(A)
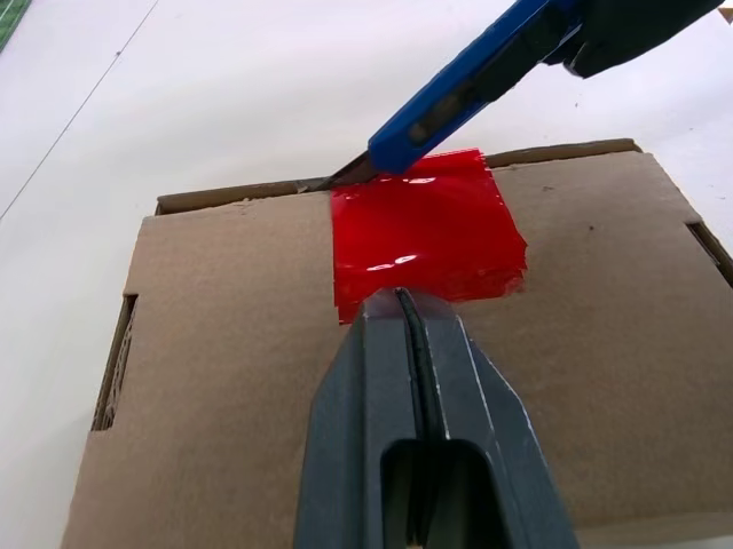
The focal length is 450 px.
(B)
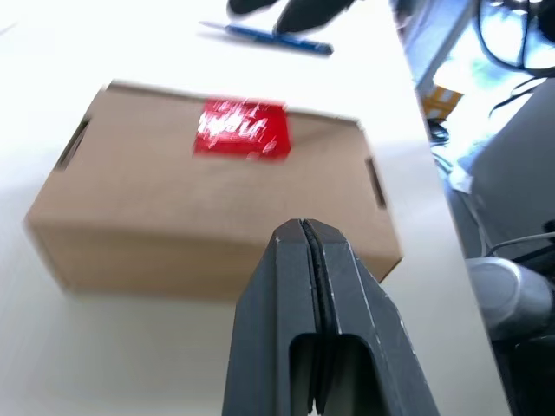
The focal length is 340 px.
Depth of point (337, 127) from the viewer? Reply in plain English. The depth of point (337, 127) is 8 in.
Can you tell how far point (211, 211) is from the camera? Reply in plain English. The depth of point (211, 211) is 6 in.
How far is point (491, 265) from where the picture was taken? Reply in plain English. Looking through the camera, point (491, 265) is about 15 in away.
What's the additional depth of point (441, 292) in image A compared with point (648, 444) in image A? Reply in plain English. How much farther point (441, 292) in image A is than point (648, 444) in image A from the camera: 1 in.
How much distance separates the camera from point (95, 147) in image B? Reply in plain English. Point (95, 147) in image B appears at a camera distance of 6 in.
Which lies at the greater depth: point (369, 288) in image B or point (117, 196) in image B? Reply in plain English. Of point (369, 288) in image B and point (117, 196) in image B, the camera is farther from point (117, 196) in image B.
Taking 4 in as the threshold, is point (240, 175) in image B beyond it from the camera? yep
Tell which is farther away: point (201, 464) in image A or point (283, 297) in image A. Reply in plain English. Measured from the camera, the farther of point (201, 464) in image A and point (283, 297) in image A is point (283, 297) in image A.
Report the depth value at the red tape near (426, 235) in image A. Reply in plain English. The red tape near (426, 235) in image A appears at a camera distance of 5 in.
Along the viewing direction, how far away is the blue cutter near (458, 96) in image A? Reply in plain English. Along the camera's viewing axis, the blue cutter near (458, 96) in image A is 5 in out.
